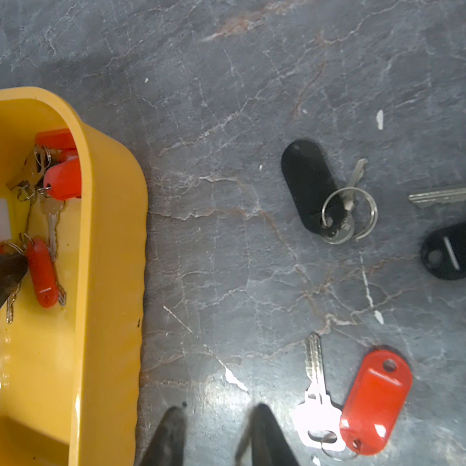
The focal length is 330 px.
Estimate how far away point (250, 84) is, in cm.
18.7
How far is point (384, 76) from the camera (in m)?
0.160
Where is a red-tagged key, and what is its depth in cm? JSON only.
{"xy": [380, 390], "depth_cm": 15.5}
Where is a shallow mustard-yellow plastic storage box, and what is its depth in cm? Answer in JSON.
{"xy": [38, 457], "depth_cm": 24.1}
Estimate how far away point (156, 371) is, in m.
0.208
